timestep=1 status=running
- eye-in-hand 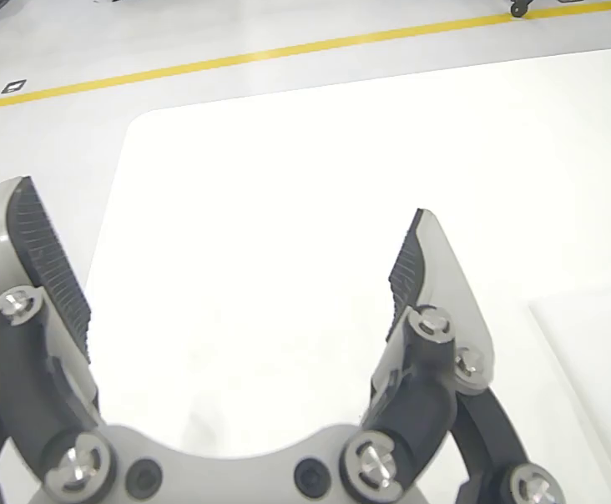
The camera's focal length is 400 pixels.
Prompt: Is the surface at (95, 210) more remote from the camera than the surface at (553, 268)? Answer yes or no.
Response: yes

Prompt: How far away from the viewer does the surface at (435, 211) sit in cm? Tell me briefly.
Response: Maybe 33.1 centimeters.

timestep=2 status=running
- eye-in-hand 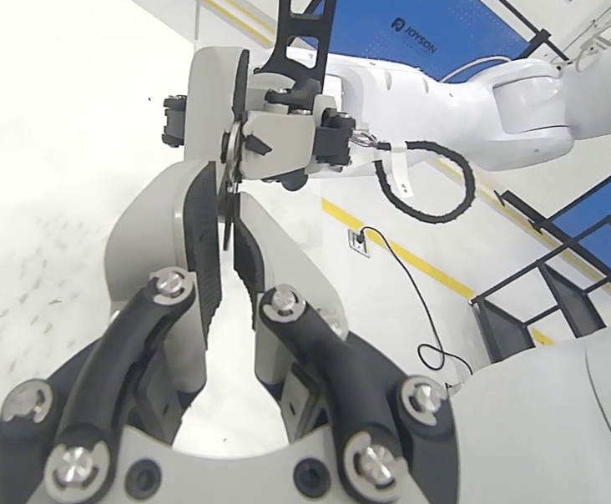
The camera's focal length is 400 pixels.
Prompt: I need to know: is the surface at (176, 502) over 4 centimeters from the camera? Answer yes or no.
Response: yes

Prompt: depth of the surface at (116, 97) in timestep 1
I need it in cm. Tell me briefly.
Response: 172.9 centimeters from the camera.

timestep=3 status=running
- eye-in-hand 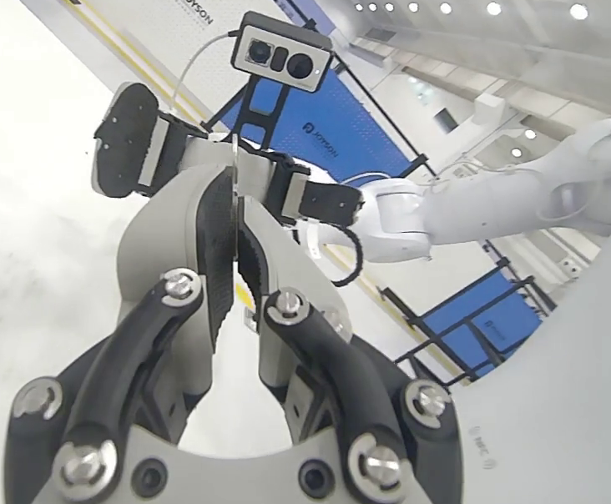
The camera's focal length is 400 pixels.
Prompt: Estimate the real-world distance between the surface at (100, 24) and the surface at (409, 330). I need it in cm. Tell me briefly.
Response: The distance is about 428.3 centimeters.

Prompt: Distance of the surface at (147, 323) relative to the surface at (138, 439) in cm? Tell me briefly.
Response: About 2.0 centimeters apart.

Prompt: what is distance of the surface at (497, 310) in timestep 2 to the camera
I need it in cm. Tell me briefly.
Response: Its depth is about 241.2 centimeters.

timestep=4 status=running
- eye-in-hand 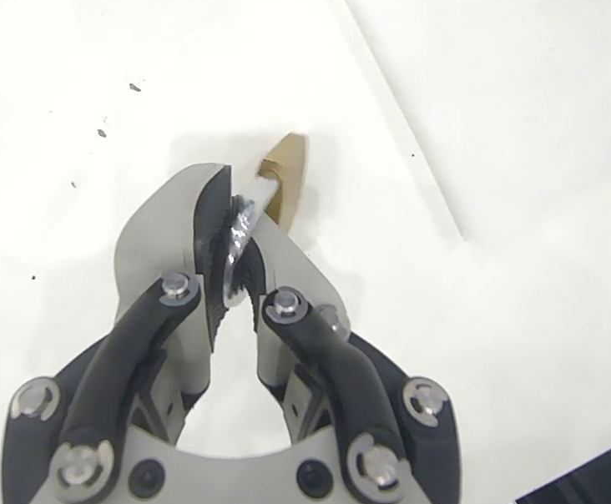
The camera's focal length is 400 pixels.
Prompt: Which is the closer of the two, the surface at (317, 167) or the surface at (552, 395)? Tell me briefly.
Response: The surface at (317, 167) is nearer the lens.

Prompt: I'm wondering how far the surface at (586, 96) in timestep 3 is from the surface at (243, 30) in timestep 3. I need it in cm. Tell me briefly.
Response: ~627.1 centimeters

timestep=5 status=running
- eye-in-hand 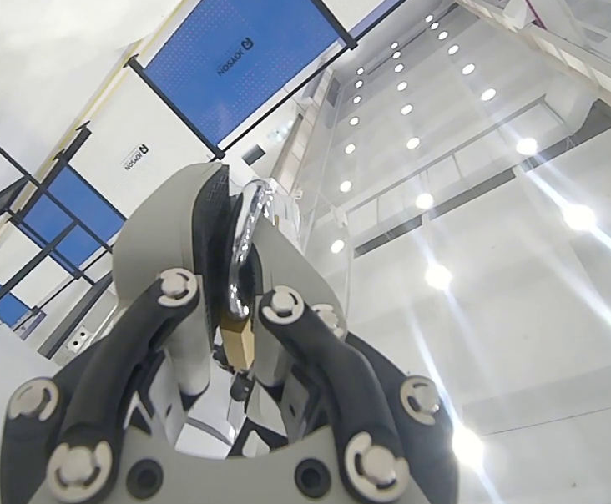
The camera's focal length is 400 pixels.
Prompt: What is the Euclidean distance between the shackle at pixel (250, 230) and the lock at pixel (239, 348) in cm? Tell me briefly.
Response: I get 3.8 centimeters.

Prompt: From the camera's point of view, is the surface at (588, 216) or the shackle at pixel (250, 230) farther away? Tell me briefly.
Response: The surface at (588, 216) lies farther out.

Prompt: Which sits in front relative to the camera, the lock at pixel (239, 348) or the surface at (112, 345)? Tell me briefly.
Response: The surface at (112, 345) is closer.

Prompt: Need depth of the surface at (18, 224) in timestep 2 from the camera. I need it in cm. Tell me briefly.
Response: 25.2 centimeters.

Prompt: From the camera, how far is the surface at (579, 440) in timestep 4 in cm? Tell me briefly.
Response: About 21.6 centimeters from the camera.

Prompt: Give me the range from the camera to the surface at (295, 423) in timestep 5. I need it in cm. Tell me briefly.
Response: The surface at (295, 423) in timestep 5 sits about 9.3 centimeters away.

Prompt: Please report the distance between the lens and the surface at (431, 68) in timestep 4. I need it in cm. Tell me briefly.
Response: I'd estimate 16.2 centimeters.

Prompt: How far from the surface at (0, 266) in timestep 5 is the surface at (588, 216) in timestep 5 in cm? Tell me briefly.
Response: Around 640.2 centimeters.

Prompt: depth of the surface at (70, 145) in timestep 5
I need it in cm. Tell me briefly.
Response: Around 397.8 centimeters.

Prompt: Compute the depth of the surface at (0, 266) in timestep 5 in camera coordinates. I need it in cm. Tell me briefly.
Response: Looks like 403.0 centimeters.

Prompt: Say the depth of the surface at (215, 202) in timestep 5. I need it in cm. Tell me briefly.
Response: I'd say 11.3 centimeters.

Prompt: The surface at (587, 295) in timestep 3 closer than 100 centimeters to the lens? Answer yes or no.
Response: yes

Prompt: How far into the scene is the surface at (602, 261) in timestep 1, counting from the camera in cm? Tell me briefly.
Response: Around 29.8 centimeters.

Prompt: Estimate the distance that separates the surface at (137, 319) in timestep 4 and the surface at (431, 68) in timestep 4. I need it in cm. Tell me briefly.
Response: About 14.8 centimeters.

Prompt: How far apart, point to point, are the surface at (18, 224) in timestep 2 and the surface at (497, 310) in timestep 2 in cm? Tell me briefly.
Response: I get 251.7 centimeters.

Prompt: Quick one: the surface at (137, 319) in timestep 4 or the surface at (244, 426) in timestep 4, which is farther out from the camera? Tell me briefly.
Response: The surface at (244, 426) in timestep 4 is deeper.

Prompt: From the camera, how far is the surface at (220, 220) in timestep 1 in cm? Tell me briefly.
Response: That's 33.5 centimeters.

